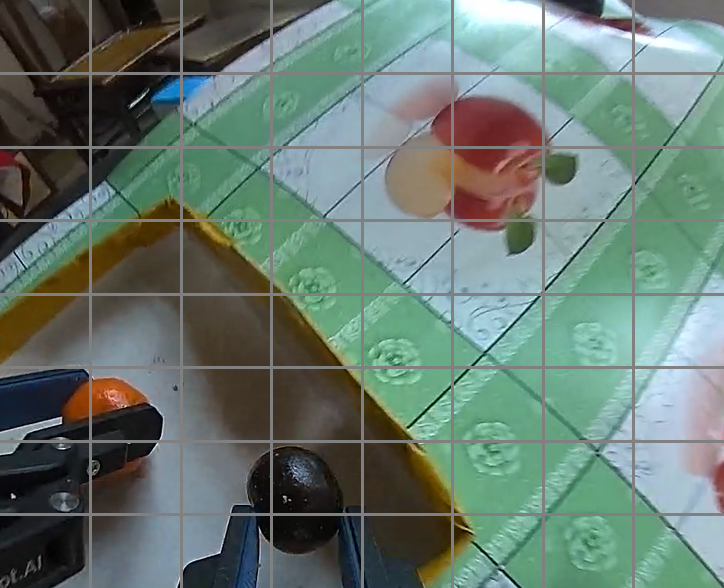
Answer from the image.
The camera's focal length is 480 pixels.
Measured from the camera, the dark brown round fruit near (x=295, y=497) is 10.7 centimetres away.
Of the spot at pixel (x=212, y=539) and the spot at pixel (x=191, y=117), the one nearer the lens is the spot at pixel (x=212, y=539).
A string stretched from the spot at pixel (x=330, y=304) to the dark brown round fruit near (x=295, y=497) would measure 10.7 centimetres.
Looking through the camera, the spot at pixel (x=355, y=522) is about 10.1 centimetres away.
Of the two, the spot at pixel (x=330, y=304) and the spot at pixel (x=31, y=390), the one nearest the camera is the spot at pixel (x=31, y=390).
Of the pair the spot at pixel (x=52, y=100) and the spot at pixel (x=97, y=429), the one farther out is the spot at pixel (x=52, y=100).
